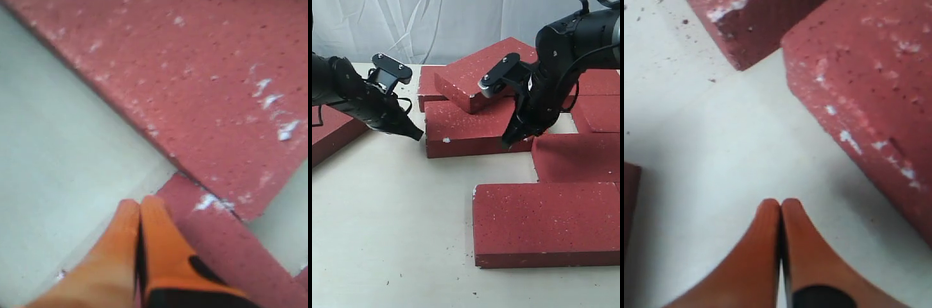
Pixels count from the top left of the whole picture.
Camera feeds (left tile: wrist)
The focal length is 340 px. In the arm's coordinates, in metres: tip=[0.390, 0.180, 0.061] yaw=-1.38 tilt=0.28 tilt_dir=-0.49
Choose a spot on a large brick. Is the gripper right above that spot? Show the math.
Large brick: at (221, 63)
Going straight down, the gripper lands at: (115, 170)
Gap right in the image ≈ 0.041 m
Gap up in the image ≈ 0.058 m
Image right, in the arm's axes = (cos(yaw), sin(yaw)) = (cos(-1.38), sin(-1.38)) = (0.190, -0.982)
Image up, in the arm's axes = (-sin(yaw), cos(yaw)) = (0.982, 0.190)
Move = gap right · image right + gap up · image up = 0.041 · (0.190, -0.982) + 0.058 · (0.982, 0.190) = (0.065, -0.029) m
Target = tip + move = (0.390, 0.180) + (0.065, -0.029) = (0.455, 0.151) m
Length of the move = √(0.065² + (-0.029)²) = 0.071 m
Lined up (within 0.02 m)? 0.071 ≥ 0.02, so no
